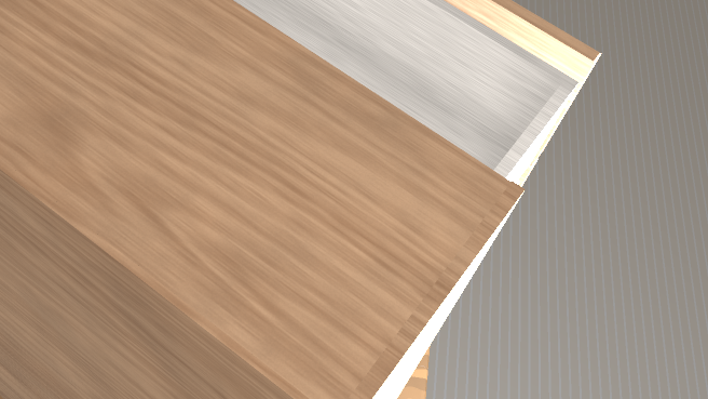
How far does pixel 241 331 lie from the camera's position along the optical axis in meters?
0.331

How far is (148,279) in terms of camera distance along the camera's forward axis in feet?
1.104

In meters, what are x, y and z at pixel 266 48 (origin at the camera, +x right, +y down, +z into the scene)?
(-0.047, -0.081, 0.422)

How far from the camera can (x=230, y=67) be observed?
16.13 inches

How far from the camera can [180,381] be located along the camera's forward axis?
1.311 ft

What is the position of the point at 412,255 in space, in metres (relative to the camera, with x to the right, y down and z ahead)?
(0.027, 0.026, 0.365)

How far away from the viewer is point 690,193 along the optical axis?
218.7cm

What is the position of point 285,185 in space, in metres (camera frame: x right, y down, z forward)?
(-0.033, -0.007, 0.375)

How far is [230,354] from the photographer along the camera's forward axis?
32.9cm

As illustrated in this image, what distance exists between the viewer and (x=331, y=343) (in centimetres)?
33.5

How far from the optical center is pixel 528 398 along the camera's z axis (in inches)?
69.62

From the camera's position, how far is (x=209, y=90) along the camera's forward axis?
0.399 meters
